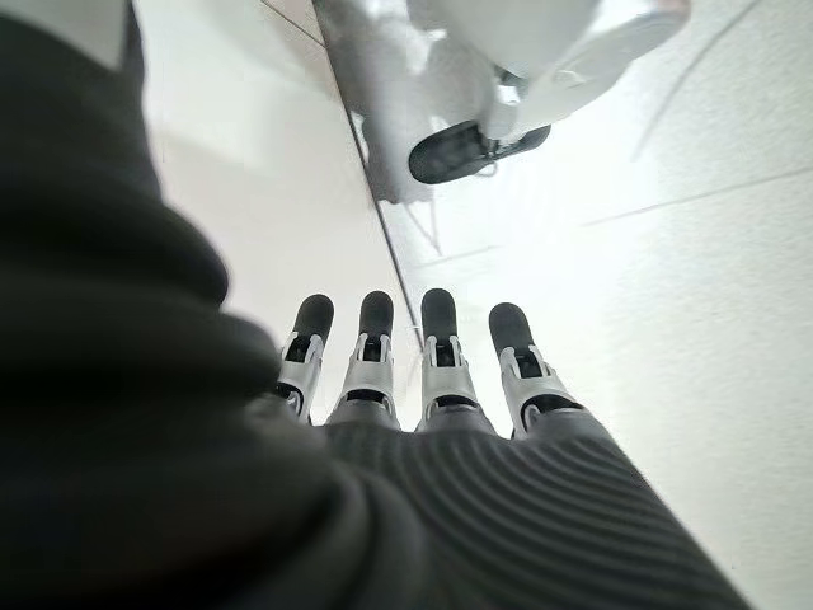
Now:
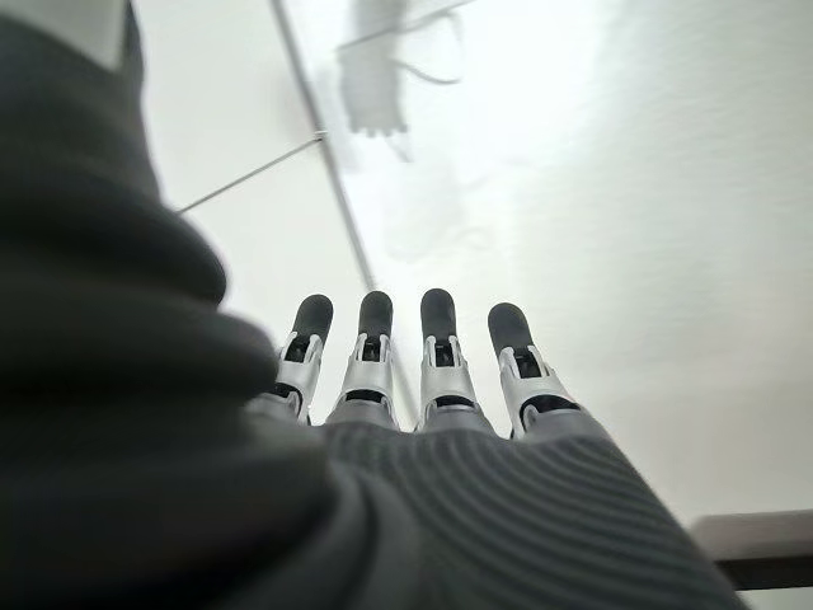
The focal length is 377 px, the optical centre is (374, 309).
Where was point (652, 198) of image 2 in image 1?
[775, 419]
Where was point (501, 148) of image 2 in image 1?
[600, 358]
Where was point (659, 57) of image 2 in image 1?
[773, 290]
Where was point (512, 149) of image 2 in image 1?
[613, 360]
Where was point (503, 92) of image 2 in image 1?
[602, 310]
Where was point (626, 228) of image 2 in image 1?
[748, 446]
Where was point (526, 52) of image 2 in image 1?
[626, 279]
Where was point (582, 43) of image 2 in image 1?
[687, 274]
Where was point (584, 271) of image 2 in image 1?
[702, 486]
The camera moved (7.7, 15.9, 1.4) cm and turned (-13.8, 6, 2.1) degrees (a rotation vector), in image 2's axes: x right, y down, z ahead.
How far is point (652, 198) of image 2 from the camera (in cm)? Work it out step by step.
In image 1: (775, 419)
Lens distortion: small
With the camera's turn undone = (775, 419) rotated by (13.8, -6, -2.1) degrees = (690, 307)
Disparity in y = 307 - 198 = 109 px
Pixels from centre = 307 - 309 = -2 px
Depth = (focal length × move down - pixels from centre × move ahead) / disparity = (377 × 15.9 - (-2) × 1.4) / 109 = (5994.3 - (-2.8)) / 109 = 5997.1 / 109 = 55.0 cm
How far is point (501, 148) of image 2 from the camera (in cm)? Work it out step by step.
In image 1: (600, 358)
Lens distortion: small
With the camera's turn undone = (600, 358) rotated by (13.8, -6, -2.1) degrees = (549, 259)
Disparity in y = 259 - 148 = 111 px
Pixels from centre = 259 - 309 = -50 px
Depth = (focal length × move down - pixels from centre × move ahead) / disparity = (377 × 15.9 - (-50) × 1.4) / 111 = (5994.3 - (-70)) / 111 = 6064.3 / 111 = 54.6 cm
